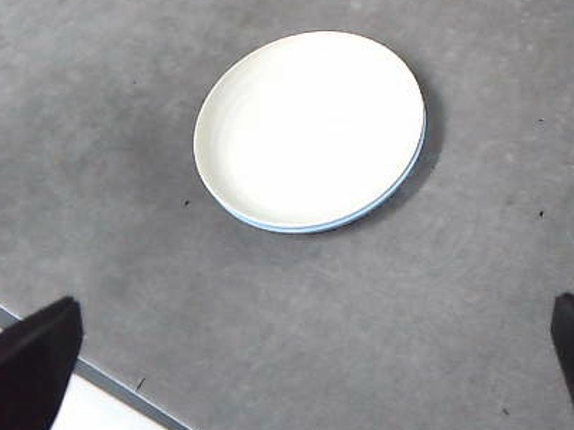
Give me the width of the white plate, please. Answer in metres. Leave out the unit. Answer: 0.205
